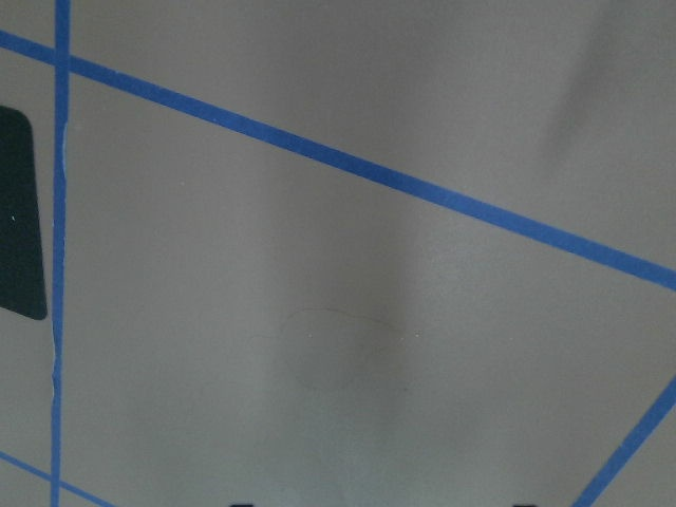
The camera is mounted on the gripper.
Please determine whether the spot at column 463, row 36 is closer to the camera than the spot at column 298, row 315. Write 1 for yes and 0 for no.
=> 1
Range to the spot at column 108, row 336? Measure in millimetres.
=> 376
What's the camera depth reading for the spot at column 228, row 200? Measure in millimetres.
=> 302
closer to camera: the spot at column 109, row 86 or the spot at column 473, row 37?
=> spot at column 473, row 37
Give the depth of the spot at column 36, row 350 relative to the camera. Measure in millimetres.
=> 404
Find the real distance, not the image one, between the spot at column 109, row 86 and the spot at column 228, row 200. Measure in millimetres.
=> 97
